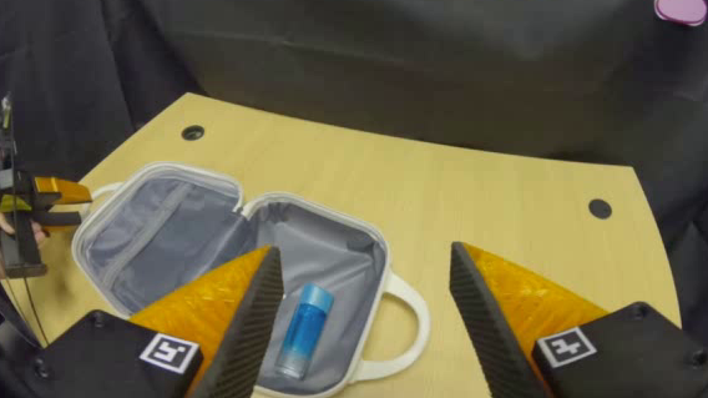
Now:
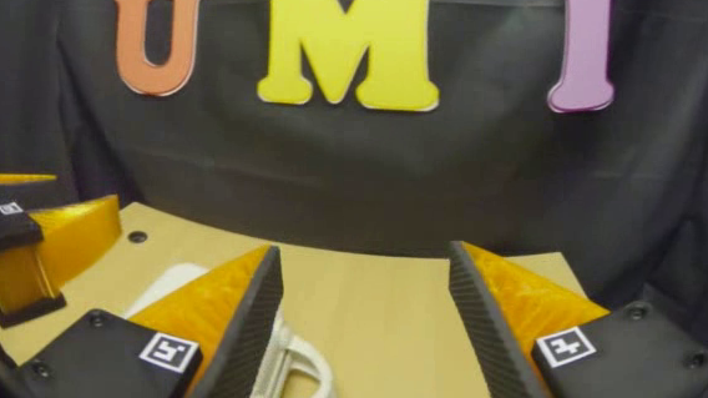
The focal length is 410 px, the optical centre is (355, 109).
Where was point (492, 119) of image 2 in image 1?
[603, 10]
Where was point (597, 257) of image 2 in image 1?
[666, 178]
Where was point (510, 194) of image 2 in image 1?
[607, 90]
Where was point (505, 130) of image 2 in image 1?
[613, 25]
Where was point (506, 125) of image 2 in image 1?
[615, 20]
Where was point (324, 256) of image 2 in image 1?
[408, 149]
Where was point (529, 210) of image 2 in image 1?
[621, 109]
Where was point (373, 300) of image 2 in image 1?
[462, 195]
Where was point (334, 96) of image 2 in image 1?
out of view
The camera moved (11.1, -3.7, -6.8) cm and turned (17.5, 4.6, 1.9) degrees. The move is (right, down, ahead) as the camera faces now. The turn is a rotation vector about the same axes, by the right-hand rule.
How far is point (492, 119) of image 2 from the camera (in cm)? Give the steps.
Same point in image 1: (603, 10)
Lens distortion: too large to triangulate
Estimated depth ≈ 69.1 cm
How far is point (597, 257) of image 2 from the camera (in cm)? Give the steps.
Same point in image 1: (666, 178)
Lens distortion: too large to triangulate
Estimated depth ≈ 76.0 cm
